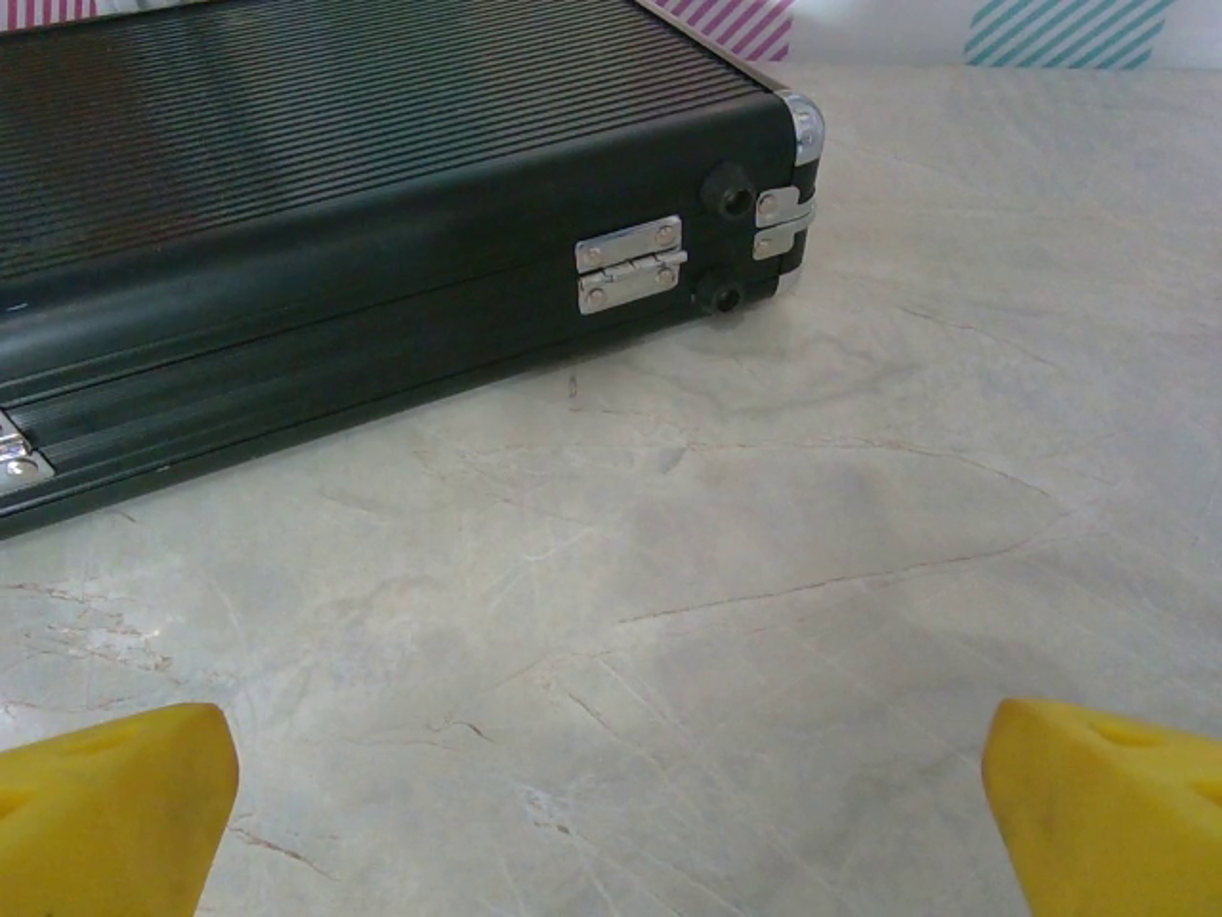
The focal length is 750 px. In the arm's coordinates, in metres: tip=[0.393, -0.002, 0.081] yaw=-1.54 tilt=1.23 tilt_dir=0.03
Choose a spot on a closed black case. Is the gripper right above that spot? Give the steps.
Closed black case: at (344, 190)
Going straight down, the gripper lands at: (610, 894)
Offset right in the image ≈ -0.062 m
Offset up in the image ≈ 0.136 m
Image right, in the arm's axes = (cos(yaw), sin(yaw)) = (cos(-1.54), sin(-1.54)) = (0.031, -1.000)
Image up, in the arm's axes = (-sin(yaw), cos(yaw)) = (1.000, 0.031)
Move = offset right × image right + offset up × image up = -0.062 × (0.031, -1.000) + 0.136 × (1.000, 0.031) = (0.134, 0.066) m
Target = tip + move = (0.393, -0.002) + (0.134, 0.066) = (0.527, 0.064) m
Length of the move = √(0.134² + 0.066²) = 0.149 m
Lined up (within 0.02 m)? 0.149 ≥ 0.02, so no
